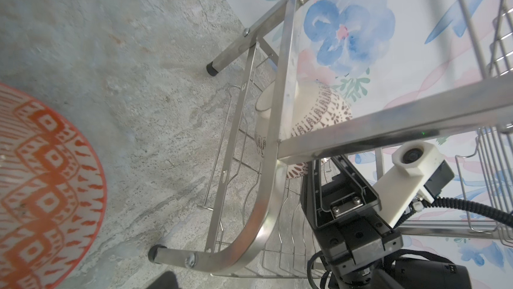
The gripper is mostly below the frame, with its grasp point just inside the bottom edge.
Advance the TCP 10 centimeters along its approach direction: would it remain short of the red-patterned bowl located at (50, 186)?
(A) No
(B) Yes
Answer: A
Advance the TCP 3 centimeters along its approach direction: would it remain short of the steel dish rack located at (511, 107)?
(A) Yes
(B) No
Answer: B
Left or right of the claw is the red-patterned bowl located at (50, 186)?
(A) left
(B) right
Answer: A
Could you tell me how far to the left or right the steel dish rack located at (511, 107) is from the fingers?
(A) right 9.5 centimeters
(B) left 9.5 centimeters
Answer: A
